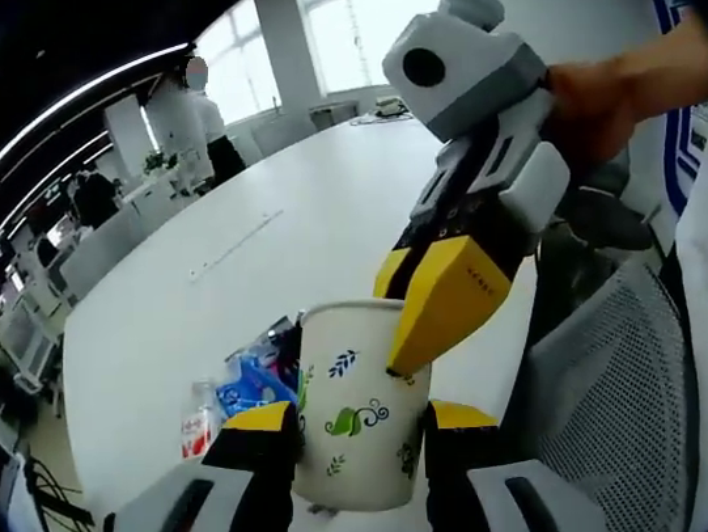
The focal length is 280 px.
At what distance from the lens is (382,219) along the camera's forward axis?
1.686 ft

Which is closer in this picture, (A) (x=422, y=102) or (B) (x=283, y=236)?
(A) (x=422, y=102)

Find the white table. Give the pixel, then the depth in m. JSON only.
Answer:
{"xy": [261, 240], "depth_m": 0.558}

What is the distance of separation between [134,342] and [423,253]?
0.551 m

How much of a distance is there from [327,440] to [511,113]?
15.5 cm

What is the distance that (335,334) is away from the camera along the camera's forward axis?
3.89 inches

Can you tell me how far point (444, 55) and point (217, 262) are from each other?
55.2 centimetres

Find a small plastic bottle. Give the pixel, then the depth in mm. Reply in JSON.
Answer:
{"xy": [199, 425], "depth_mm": 199}

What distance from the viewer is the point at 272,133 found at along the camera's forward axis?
1551 millimetres

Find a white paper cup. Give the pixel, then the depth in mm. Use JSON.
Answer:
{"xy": [355, 397], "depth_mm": 86}

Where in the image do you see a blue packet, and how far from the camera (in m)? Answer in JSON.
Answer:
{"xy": [247, 380], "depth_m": 0.255}

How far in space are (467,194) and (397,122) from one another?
4.607 ft

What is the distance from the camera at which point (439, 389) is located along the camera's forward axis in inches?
9.51

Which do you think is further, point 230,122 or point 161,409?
point 230,122

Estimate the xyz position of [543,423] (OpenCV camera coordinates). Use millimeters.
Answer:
(168, 136, 171)

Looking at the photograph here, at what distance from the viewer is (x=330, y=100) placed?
2581mm

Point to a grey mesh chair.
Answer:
(620,417)

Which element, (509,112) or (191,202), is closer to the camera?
(509,112)

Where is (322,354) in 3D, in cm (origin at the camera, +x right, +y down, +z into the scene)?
(-1.2, 3.3, 9.9)

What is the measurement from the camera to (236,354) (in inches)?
11.76

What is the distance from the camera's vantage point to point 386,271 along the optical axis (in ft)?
0.431

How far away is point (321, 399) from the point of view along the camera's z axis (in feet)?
0.299
